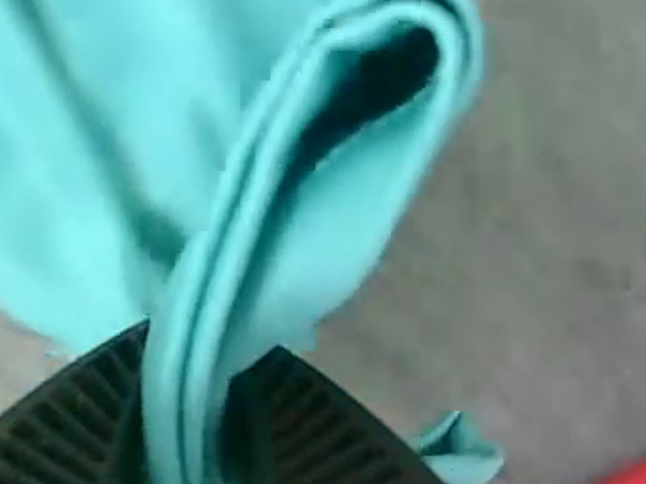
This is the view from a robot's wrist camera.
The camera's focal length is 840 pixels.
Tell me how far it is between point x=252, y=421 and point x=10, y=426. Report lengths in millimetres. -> 30 millimetres
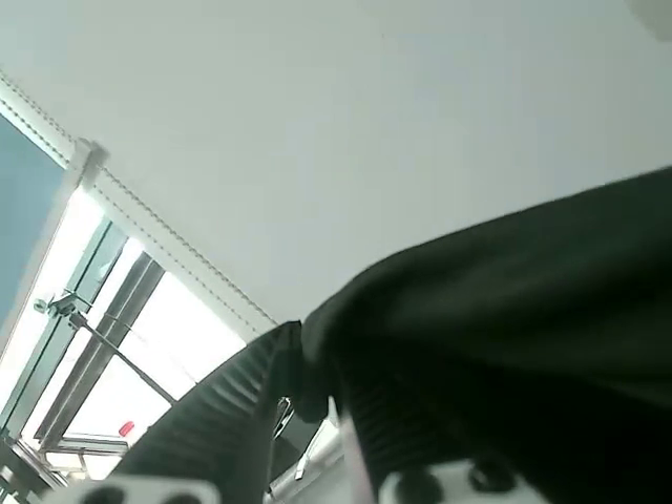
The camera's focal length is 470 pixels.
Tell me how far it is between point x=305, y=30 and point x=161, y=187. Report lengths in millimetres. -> 301 millimetres
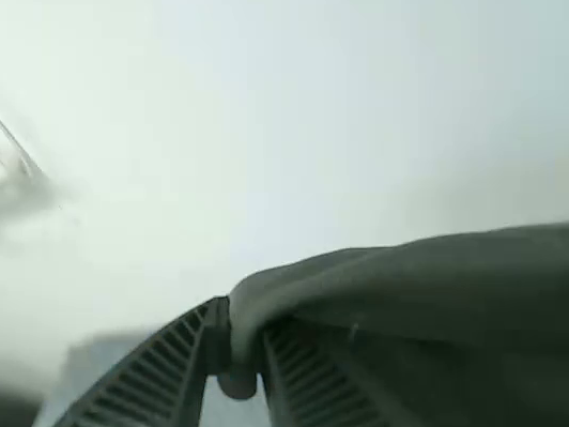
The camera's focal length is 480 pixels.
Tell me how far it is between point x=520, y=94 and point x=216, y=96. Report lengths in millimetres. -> 274 millimetres
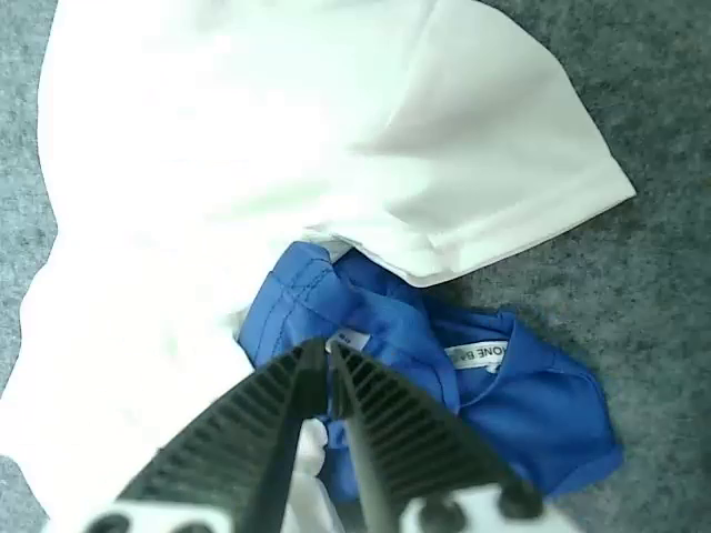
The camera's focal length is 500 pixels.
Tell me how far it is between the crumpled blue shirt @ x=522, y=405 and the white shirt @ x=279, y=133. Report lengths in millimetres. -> 146 millimetres
